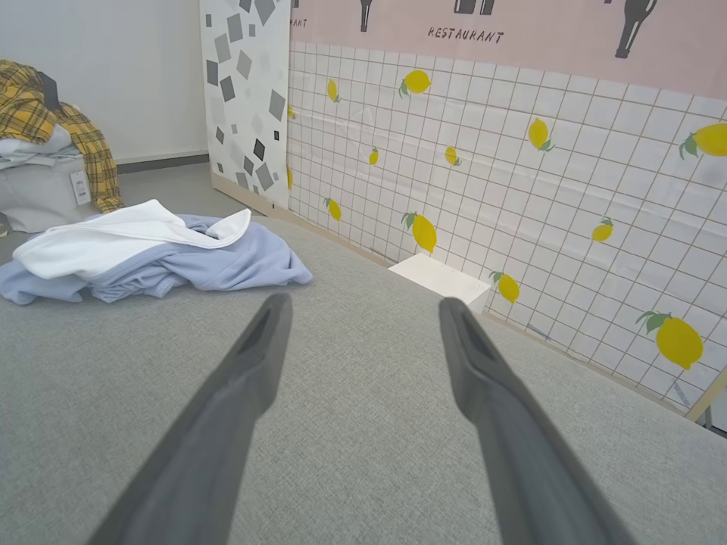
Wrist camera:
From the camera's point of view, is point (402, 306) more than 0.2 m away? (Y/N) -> Y
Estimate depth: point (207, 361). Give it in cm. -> about 31.1 cm
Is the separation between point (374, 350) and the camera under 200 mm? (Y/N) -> N
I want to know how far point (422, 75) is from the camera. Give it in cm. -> about 88.5 cm
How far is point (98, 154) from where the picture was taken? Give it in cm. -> about 126.3 cm
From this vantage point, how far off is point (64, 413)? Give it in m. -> about 0.259 m
